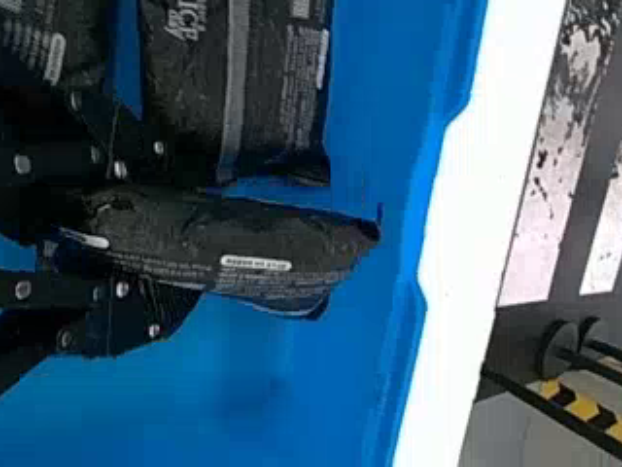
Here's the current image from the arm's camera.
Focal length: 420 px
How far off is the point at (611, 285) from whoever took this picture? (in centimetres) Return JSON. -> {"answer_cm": 230.5}
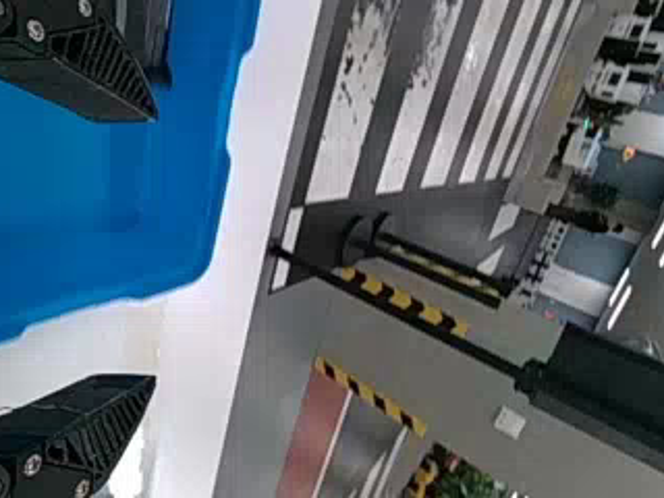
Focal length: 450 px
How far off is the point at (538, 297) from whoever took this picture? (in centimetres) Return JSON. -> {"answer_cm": 1222.7}
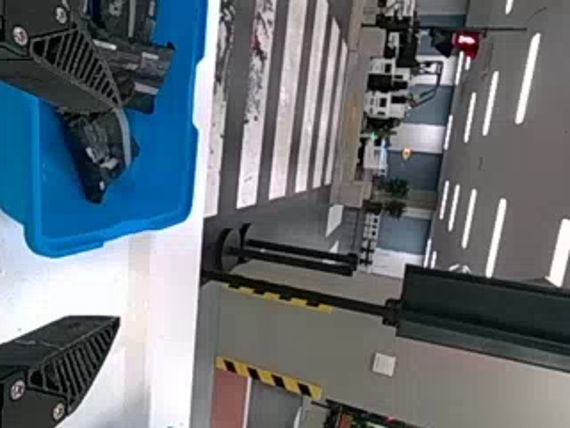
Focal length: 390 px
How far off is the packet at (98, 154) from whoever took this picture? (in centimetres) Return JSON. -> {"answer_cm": 36.5}
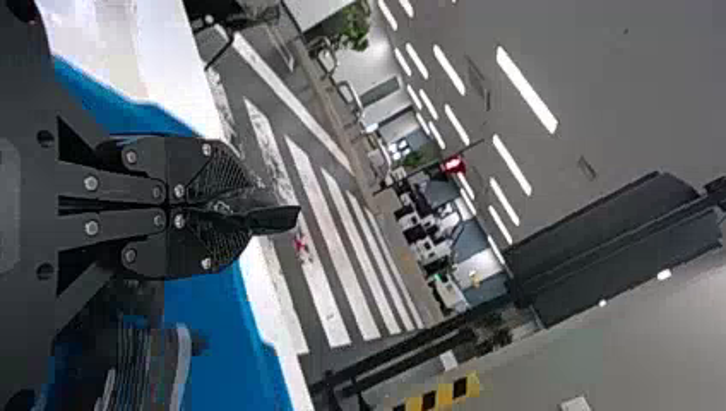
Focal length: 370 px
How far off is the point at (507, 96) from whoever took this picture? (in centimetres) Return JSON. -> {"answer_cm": 516.9}
